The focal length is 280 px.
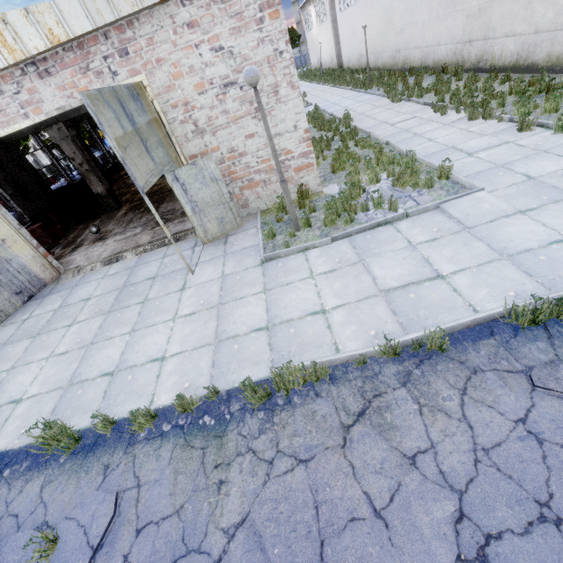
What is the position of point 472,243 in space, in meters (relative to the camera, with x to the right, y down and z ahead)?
(3.39, -0.68, 4.98)

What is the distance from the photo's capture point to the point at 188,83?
266 inches

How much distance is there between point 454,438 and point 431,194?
548 cm

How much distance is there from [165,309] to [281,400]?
3.69 meters

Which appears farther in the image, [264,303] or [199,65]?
[199,65]

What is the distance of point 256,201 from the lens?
28.4 feet

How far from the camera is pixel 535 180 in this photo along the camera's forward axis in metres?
5.83

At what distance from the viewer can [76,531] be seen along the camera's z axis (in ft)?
10.6

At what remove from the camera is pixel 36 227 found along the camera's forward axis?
38.2ft

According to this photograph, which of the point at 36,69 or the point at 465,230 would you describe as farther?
the point at 36,69

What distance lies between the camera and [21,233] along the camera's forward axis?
8555 millimetres

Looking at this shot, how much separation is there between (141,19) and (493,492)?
9605mm

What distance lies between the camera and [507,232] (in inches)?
194

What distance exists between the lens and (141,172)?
5.69 metres

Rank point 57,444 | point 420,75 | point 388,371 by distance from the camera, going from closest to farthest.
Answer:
point 388,371, point 57,444, point 420,75

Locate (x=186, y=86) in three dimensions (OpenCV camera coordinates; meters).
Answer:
(-2.30, -4.70, 6.79)

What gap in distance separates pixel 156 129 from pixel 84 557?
7.65 meters

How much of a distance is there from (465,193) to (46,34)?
937cm

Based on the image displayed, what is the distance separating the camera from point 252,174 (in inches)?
322

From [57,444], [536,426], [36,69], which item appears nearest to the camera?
[536,426]

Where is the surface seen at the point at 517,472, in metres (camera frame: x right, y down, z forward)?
(2.15, 1.74, 2.57)

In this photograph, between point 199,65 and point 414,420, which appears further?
point 199,65

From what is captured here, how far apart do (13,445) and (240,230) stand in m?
6.38
